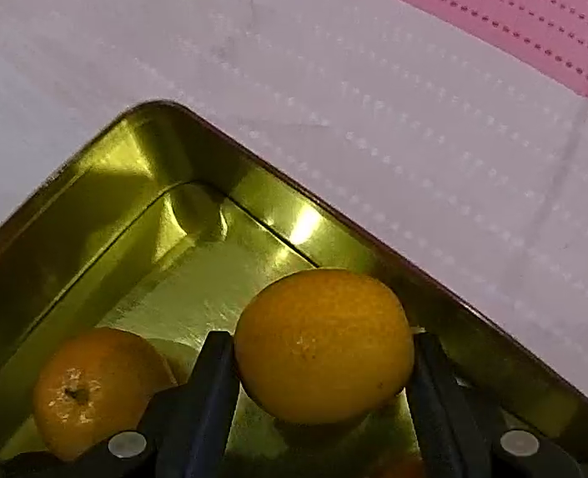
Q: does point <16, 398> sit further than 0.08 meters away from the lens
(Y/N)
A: Y
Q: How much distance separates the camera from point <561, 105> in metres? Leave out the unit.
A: 0.186
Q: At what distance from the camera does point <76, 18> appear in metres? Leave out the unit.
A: 0.221
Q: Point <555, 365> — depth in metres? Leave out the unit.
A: 0.147
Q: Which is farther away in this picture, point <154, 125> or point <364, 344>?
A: point <154, 125>
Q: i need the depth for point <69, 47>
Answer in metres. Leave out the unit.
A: 0.213
